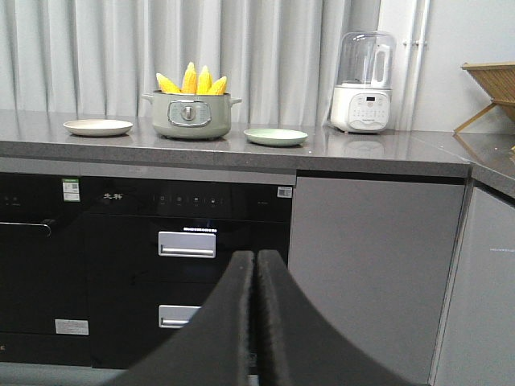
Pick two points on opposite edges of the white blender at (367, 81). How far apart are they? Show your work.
Actual span: about 21.9 cm
Opposite edges: (336, 80), (390, 83)
Apparent span = sqrt((390 - 336)^2 + (83 - 80)^2) = 54 px
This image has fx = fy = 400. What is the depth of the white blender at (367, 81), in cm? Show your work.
Depth = focal length * actual span / apparent span = 400 * 21.9 / 54 = 162.2 cm
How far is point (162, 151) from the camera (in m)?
1.071
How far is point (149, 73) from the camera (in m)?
1.625
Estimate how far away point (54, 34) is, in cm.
160.8
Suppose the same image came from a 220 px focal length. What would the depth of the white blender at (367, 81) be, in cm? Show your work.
Depth = focal length * actual span / apparent span = 220 * 21.9 / 54 = 89.2 cm
